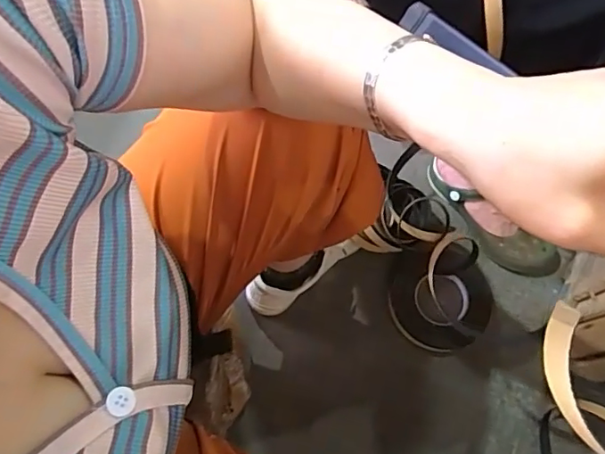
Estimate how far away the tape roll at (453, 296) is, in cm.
77.2
